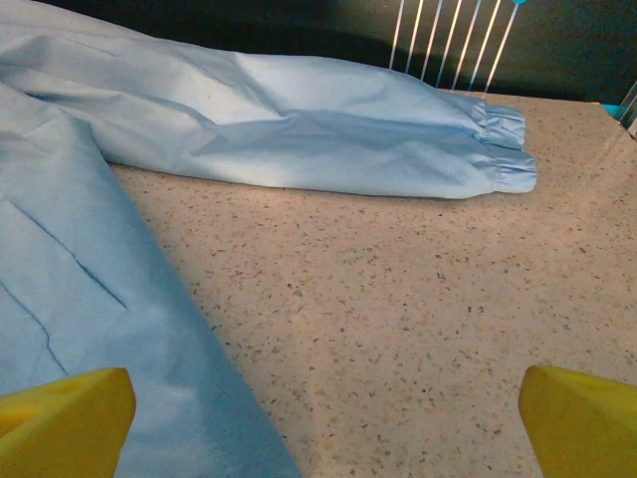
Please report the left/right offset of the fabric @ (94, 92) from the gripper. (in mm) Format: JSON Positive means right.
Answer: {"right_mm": -153}
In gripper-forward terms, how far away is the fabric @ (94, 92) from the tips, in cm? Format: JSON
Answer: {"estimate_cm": 20.6}
